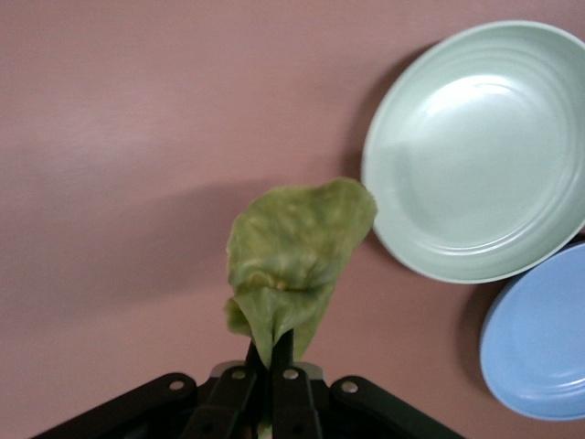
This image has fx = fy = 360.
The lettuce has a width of 0.054 m.
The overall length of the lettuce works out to 0.081 m.
